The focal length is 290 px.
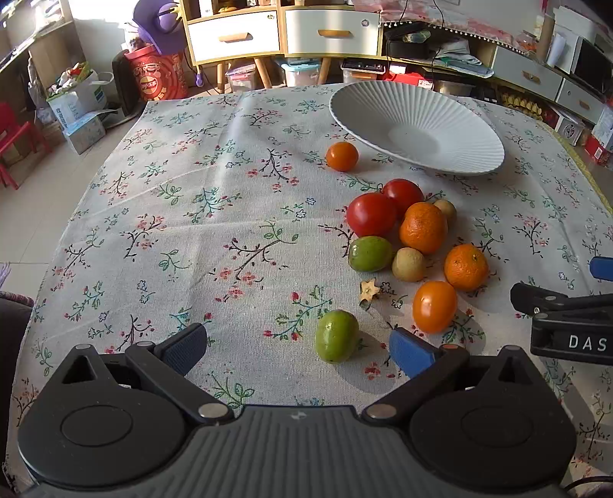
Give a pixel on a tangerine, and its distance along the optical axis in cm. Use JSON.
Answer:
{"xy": [422, 228], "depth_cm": 19.4}

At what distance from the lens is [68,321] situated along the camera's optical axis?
195 millimetres

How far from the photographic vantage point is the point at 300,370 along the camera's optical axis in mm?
175

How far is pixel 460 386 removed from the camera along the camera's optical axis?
80mm

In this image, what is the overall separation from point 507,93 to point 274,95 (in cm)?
128.7

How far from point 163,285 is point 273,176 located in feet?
0.48

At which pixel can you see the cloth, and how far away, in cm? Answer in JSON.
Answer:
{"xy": [191, 230], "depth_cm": 24.2}

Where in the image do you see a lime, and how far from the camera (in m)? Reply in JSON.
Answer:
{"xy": [336, 336], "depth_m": 0.164}

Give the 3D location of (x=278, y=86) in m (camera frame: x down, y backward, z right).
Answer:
(-0.791, -1.112, -0.087)

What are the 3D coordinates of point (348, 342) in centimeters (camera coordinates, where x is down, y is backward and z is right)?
(4.7, -16.4, 3.0)

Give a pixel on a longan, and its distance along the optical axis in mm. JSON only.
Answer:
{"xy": [408, 263], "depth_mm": 192}

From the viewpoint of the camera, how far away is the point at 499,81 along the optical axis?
2.754ft

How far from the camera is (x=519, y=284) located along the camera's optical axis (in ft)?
0.46

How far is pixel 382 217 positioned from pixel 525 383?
0.16 meters

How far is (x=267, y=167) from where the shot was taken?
28.0 cm

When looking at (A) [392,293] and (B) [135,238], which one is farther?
(B) [135,238]

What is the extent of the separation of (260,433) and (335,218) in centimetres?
20.7

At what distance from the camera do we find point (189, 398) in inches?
2.53

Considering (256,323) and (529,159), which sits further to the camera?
(529,159)

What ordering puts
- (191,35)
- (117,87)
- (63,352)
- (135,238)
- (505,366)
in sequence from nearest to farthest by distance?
(505,366)
(63,352)
(135,238)
(191,35)
(117,87)

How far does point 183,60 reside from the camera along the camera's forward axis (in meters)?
1.01
